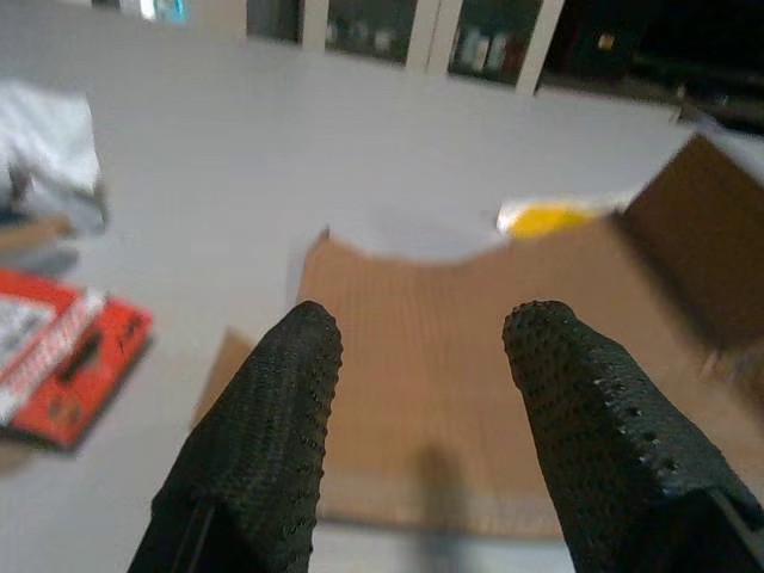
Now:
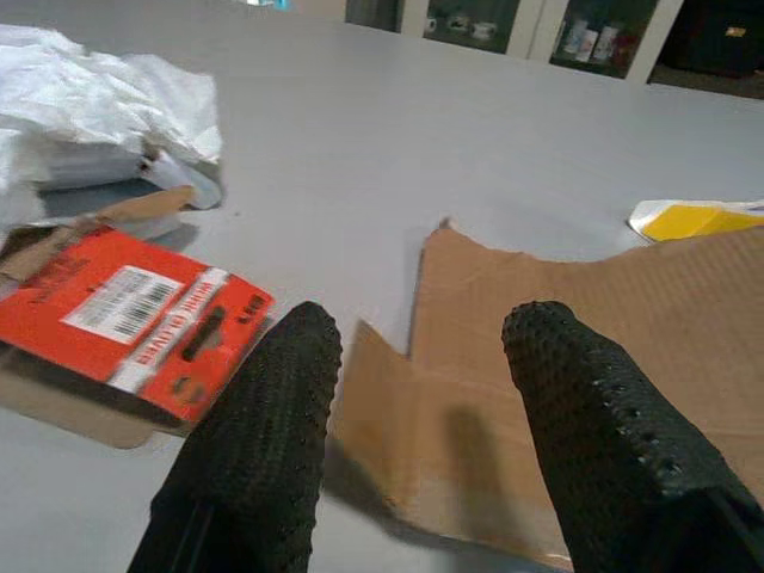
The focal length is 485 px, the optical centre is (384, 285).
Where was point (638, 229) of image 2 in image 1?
[502, 228]
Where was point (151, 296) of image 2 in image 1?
[23, 326]
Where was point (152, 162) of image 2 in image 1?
[22, 192]
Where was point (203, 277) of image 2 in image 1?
[79, 303]
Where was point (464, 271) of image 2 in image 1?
[342, 278]
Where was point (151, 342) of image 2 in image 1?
[23, 370]
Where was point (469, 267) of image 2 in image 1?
[347, 275]
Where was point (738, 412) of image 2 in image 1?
hidden
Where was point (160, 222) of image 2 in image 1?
[34, 251]
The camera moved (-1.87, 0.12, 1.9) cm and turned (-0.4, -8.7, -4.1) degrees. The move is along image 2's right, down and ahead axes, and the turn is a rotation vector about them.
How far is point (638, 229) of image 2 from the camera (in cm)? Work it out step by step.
Same point in image 1: (502, 228)
Lens distortion: small
Without the rotation = (502, 228) rotated by (0.4, 8.7, 4.1) degrees = (588, 233)
Parallax in x = 588 − 638 = -50 px
Pixels from centre = 588 − 384 = 204 px
Depth = (focal length × move right − pixels from centre × move ahead) ÷ parallax = (485 × (-1.87) − 204 × 1.9) ÷ (-50) = (-906.95 − 387.6) ÷ (-50) = -1294.55 ÷ (-50) = 25.9 cm
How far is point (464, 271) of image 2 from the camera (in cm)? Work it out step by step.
Same point in image 1: (342, 278)
Lens distortion: small
Without the rotation = (342, 278) rotated by (0.4, 8.7, 4.1) degrees = (416, 274)
Parallax in x = 416 − 464 = -48 px
Pixels from centre = 416 − 384 = 32 px
Depth = (focal length × move right − pixels from centre × move ahead) ÷ parallax = (485 × (-1.87) − 32 × 1.9) ÷ (-48) = (-906.95 − 60.8) ÷ (-48) = -967.75 ÷ (-48) = 20.2 cm
